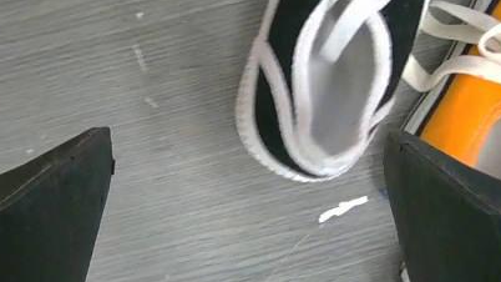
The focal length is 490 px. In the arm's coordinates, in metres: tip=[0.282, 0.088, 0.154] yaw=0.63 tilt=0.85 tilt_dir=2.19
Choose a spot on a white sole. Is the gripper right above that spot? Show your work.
White sole: pixel (243, 106)
Going straight down, the gripper lands at: (246, 113)
Offset right in the picture ≈ -0.002 m
Offset up in the picture ≈ 0.003 m
Picture right, in the arm's axes = (cos(yaw), sin(yaw)) = (cos(0.63), sin(0.63)) = (0.808, 0.589)
Picture up, in the arm's axes = (-sin(yaw), cos(yaw)) = (-0.589, 0.808)
Move = offset right · picture right + offset up · picture up = -0.002 · (0.808, 0.589) + 0.003 · (-0.589, 0.808) = (-0.003, 0.001) m
Goal = tip + move = (0.282, 0.088) + (-0.003, 0.001) = (0.279, 0.089) m
Distance to move = √((-0.003)² + 0.001²) = 0.003 m
Lined up (within 0.02 m)? 0.003 < 0.02, so yes
